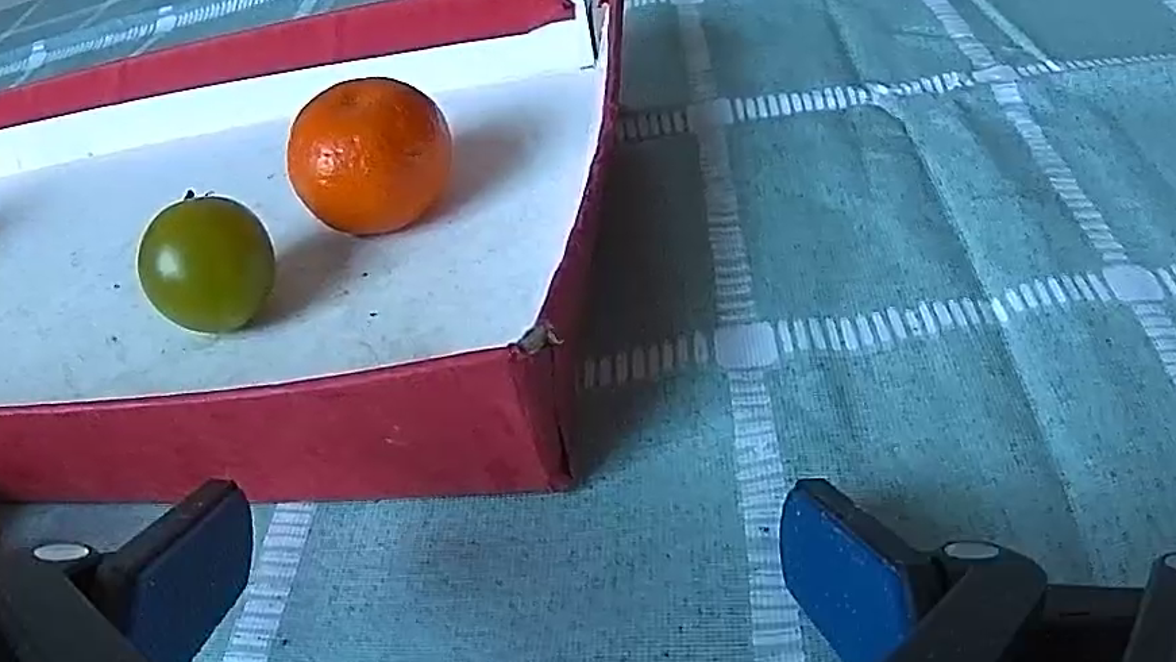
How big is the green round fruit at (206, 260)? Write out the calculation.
Physical span ≈ 3.3 cm
Opposite edges: (193, 328), (219, 197)
Apparent span = √((219 − 193)² + (328 − 197)²) = 134 px
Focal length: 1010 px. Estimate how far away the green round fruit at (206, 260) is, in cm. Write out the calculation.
Distance = focal length × physical span / apparent span = 1010 × 3.3 / 134 = 24.9 cm
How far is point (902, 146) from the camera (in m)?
0.259
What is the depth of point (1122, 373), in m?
0.172
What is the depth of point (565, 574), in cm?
16.8
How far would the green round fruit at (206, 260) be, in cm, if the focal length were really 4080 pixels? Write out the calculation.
Distance = focal length × physical span / apparent span = 4080 × 3.3 / 134 = 100.5 cm
